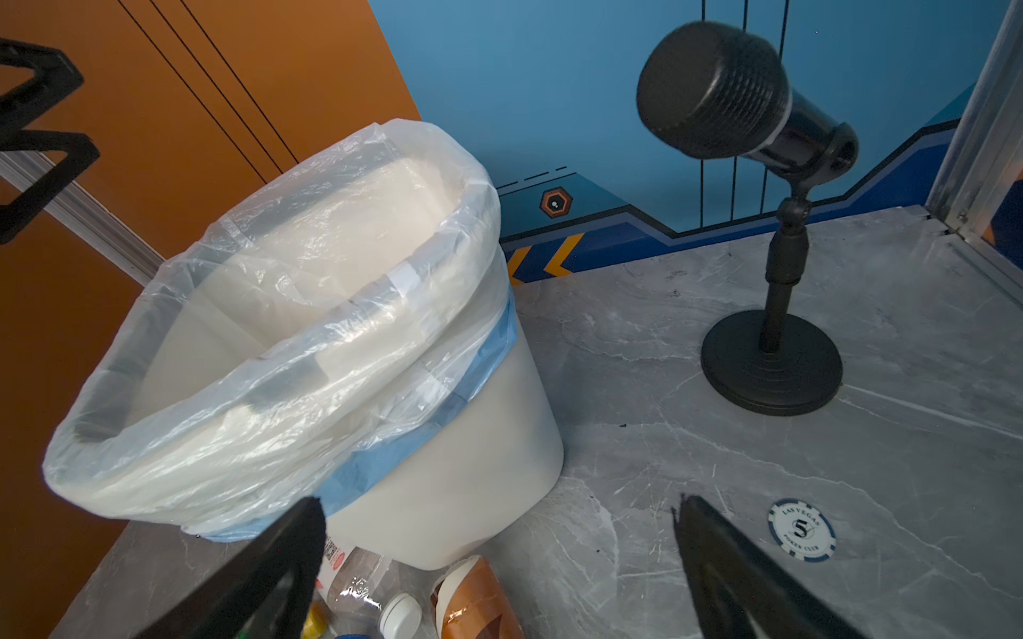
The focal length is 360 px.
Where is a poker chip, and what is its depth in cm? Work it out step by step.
Location: (801, 526)
Edge pixels: (783, 549), (820, 512)
Size in pixels = √((820 - 783)² + (549 - 512)²) = 52 px
True size ≈ 4.0 cm
Depth = focal length × true size / size in pixels = 360 × 4.0 / 52 = 27.7 cm
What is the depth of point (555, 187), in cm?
49.6
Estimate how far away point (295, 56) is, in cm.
42.3
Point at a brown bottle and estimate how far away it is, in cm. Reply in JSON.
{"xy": [474, 613], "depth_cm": 26.7}
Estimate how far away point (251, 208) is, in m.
0.312
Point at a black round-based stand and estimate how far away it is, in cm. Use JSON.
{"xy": [790, 380], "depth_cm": 33.5}
